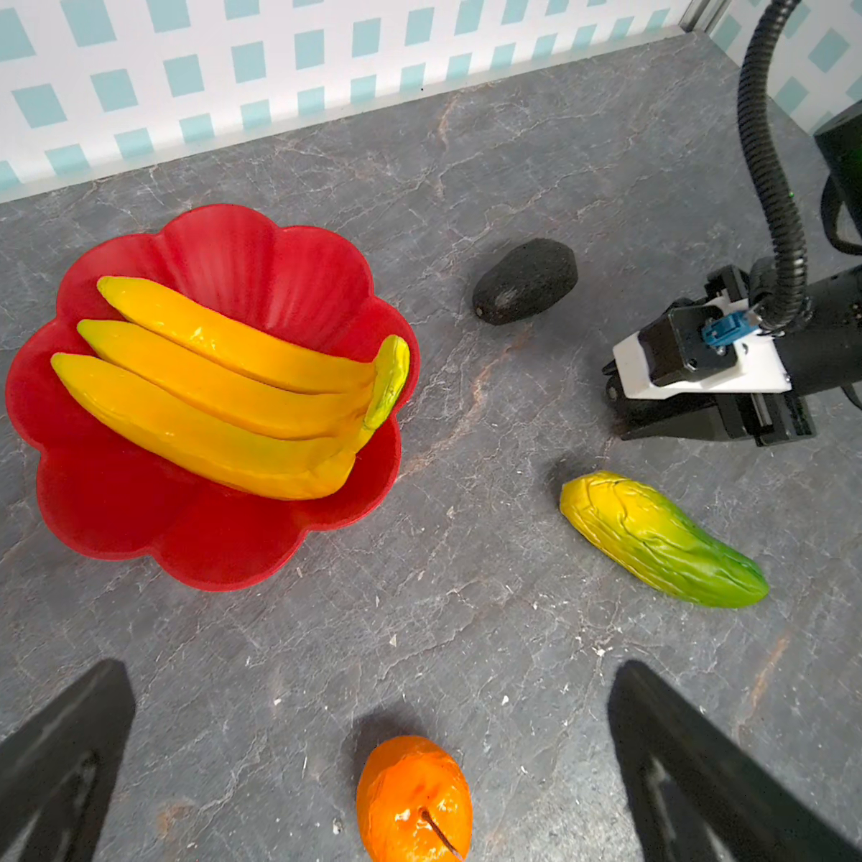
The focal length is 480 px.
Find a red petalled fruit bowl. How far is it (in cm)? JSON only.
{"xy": [123, 504], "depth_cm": 29.3}
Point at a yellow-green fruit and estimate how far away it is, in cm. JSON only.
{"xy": [620, 513], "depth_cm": 30.7}
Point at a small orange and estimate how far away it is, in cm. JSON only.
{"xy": [410, 779], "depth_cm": 24.6}
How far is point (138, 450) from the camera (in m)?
0.324
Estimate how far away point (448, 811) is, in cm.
24.1
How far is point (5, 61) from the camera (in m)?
0.366
